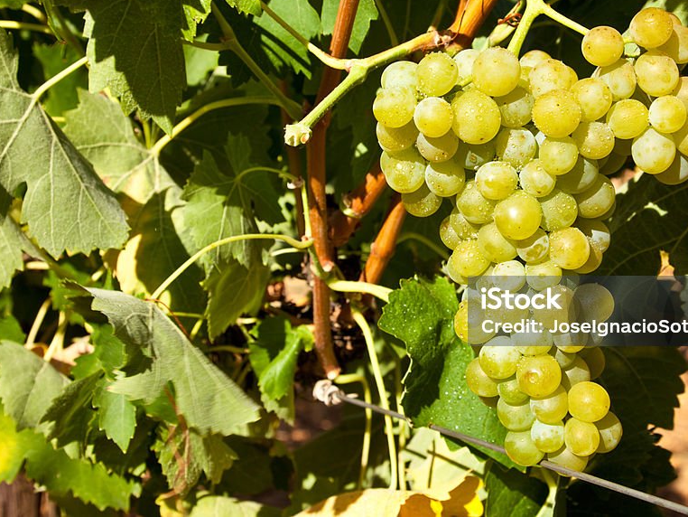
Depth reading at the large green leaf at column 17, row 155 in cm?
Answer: 62.3
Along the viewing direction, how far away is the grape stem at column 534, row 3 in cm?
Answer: 52.4
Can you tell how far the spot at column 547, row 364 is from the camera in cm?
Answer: 52.2
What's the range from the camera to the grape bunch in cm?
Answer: 51.0
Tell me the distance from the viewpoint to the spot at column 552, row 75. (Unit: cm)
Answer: 50.8
